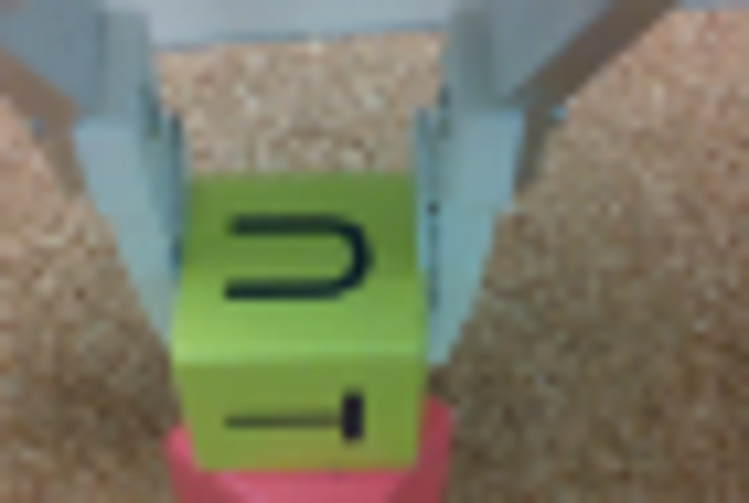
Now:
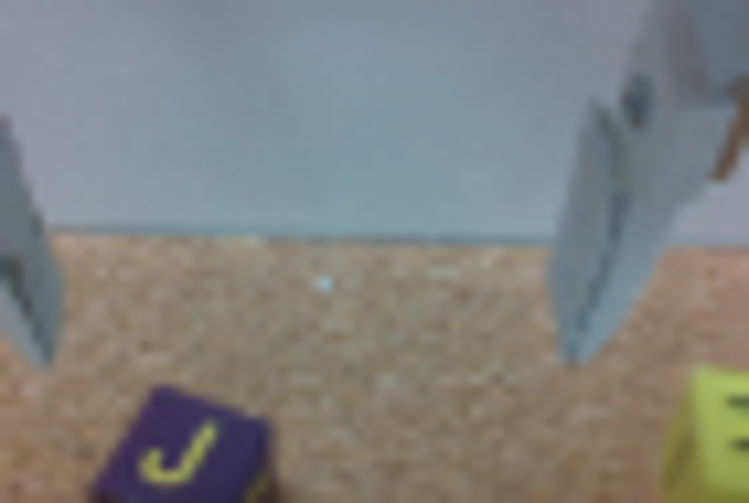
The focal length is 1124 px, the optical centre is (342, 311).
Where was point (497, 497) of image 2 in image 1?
[60, 404]
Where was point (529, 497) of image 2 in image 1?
[106, 398]
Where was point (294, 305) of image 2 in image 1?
out of view
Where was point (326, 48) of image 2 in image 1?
out of view
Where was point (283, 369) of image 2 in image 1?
out of view
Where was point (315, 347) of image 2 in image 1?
out of view
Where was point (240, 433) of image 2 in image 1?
out of view
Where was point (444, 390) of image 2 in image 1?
[6, 265]
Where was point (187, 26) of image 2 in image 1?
out of view
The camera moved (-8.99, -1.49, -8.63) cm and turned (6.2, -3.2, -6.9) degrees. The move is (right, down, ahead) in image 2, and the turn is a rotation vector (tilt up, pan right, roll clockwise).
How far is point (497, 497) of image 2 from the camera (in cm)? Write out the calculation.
Same point in image 1: (60, 404)
Lens distortion: small
With the camera's turn undone = (60, 404) rotated by (-6.2, 3.2, 6.9) degrees = (106, 495)
Parallax in x = 106 - 497 = -391 px
Pixels from centre = 106 - 342 = -236 px
Depth = (focal length * move right - pixels from centre * move ahead) / parallax = (1124 * (-8.99) - (-236) * (-8.63)) / (-391) = (-10104.76 - 2036.68) / (-391) = -12141.44 / (-391) = 31.1 cm
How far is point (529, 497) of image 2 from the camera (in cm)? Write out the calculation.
Same point in image 1: (106, 398)
Lens distortion: small
With the camera's turn undone = (106, 398) rotated by (-6.2, 3.2, 6.9) degrees = (152, 495)
Parallax in x = 152 - 529 = -377 px
Pixels from centre = 152 - 342 = -190 px
Depth = (focal length * move right - pixels from centre * move ahead) / parallax = (1124 * (-8.99) - (-190) * (-8.63)) / (-377) = (-10104.76 - 1639.7) / (-377) = -11744.46 / (-377) = 31.2 cm
